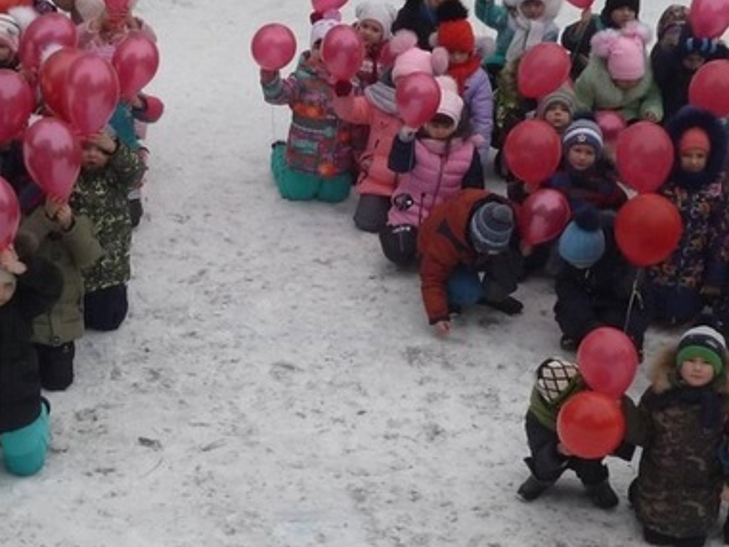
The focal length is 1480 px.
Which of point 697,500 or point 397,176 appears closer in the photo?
point 697,500

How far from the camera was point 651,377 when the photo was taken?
613 centimetres

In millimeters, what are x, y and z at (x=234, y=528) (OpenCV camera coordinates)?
(-531, 1042, 6073)

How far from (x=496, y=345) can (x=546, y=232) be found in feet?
2.11

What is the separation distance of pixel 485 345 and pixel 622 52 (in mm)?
2009

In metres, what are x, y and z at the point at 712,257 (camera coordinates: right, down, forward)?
(1.79, -0.08, 7.60)

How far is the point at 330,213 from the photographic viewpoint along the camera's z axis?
888cm

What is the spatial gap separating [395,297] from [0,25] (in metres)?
2.52

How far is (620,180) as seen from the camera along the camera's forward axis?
301 inches

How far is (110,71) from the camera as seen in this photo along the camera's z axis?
6.64m

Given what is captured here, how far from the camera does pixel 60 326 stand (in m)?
6.79

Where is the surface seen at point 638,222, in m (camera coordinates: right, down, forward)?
(1.25, -0.23, 6.76)

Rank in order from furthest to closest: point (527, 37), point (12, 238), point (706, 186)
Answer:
1. point (527, 37)
2. point (706, 186)
3. point (12, 238)

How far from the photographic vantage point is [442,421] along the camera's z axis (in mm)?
6935

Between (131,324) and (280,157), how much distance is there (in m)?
1.92

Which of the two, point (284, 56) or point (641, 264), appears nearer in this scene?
point (641, 264)

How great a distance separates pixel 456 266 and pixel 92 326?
1.88 m

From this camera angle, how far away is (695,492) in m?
6.08

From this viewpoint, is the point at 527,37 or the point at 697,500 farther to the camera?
the point at 527,37

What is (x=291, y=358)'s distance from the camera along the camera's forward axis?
7347 mm

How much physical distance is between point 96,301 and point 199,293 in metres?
0.68

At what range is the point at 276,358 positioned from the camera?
24.1 feet

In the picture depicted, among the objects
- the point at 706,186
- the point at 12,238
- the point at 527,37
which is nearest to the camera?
the point at 12,238
